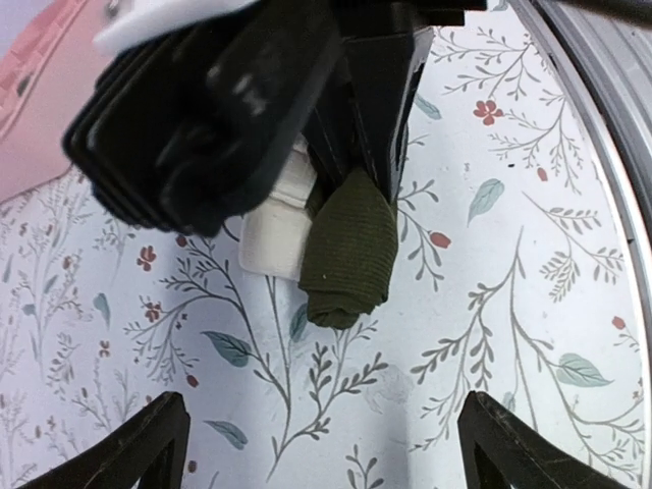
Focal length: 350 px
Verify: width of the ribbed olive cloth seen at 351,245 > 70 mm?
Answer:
no
